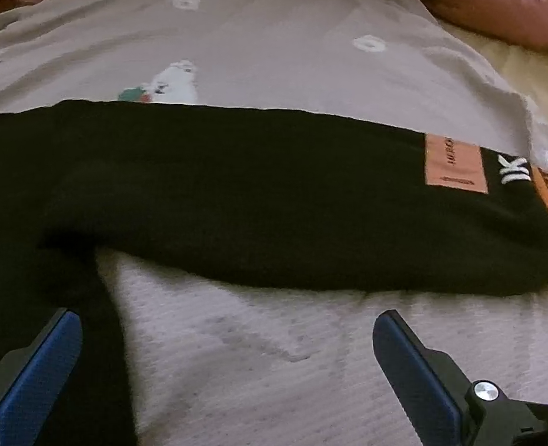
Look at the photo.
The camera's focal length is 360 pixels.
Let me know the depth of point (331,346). 14.7 cm.
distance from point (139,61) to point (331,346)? 31.3 cm.
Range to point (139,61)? 31.5 cm.
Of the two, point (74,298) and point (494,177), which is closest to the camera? Point (74,298).
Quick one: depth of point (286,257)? 16.7 cm.
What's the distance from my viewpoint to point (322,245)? 17.3 cm.
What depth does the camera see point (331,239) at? 17.5 cm.
